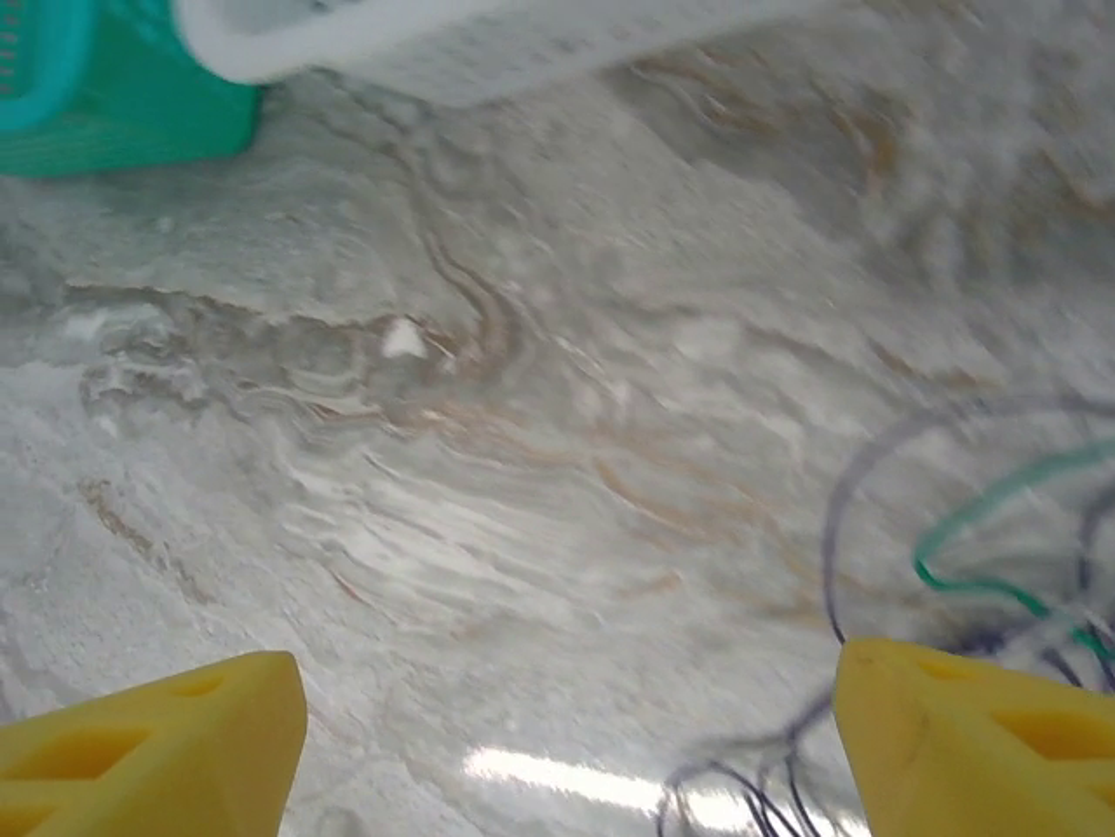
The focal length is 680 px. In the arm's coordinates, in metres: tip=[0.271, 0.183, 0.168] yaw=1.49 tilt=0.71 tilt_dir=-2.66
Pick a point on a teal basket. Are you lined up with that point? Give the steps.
Teal basket: at (101, 88)
Spot straight below the gripper: (754, 578)
Error right in the image ≈ -0.213 m
Error up in the image ≈ 0.187 m
Image right, in the arm's axes = (cos(yaw), sin(yaw)) = (cos(1.49), sin(1.49)) = (0.081, 0.997)
Image up, in the arm's axes = (-sin(yaw), cos(yaw)) = (-0.997, 0.081)
Move = error right * image right + error up * image up = -0.213 * (0.081, 0.997) + 0.187 * (-0.997, 0.081) = (-0.204, -0.197) m
Target = tip + move = (0.271, 0.183) + (-0.204, -0.197) = (0.067, -0.014) m
Length of the move = sqrt((-0.204)^2 + (-0.197)^2) = 0.284 m
Lined up (within 0.02 m)? 0.284 >= 0.02, so no
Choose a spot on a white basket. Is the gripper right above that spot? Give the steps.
White basket: at (459, 53)
Spot straight below the gripper: (754, 578)
Error right in the image ≈ -0.075 m
Error up in the image ≈ 0.178 m
Image right, in the arm's axes = (cos(yaw), sin(yaw)) = (cos(1.49), sin(1.49)) = (0.081, 0.997)
Image up, in the arm's axes = (-sin(yaw), cos(yaw)) = (-0.997, 0.081)
Move = error right * image right + error up * image up = -0.075 * (0.081, 0.997) + 0.178 * (-0.997, 0.081) = (-0.184, -0.060) m
Target = tip + move = (0.271, 0.183) + (-0.184, -0.060) = (0.087, 0.123) m
Length of the move = sqrt((-0.184)^2 + (-0.060)^2) = 0.194 m
Lined up (within 0.02 m)? 0.194 >= 0.02, so no
